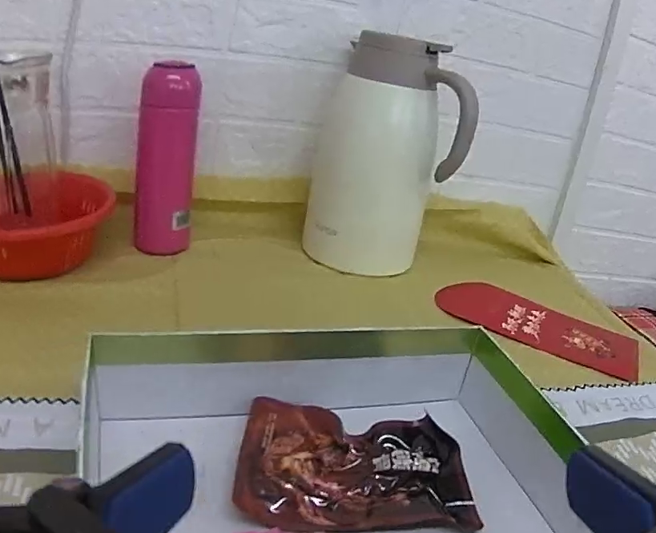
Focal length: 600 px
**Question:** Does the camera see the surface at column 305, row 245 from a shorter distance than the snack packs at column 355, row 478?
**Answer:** no

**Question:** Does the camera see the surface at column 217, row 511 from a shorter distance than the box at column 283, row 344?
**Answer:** yes

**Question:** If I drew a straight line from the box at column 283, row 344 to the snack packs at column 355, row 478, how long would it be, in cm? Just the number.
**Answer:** 9.8

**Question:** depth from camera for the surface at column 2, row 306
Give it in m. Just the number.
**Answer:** 0.473

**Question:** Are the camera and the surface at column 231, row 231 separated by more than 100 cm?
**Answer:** no

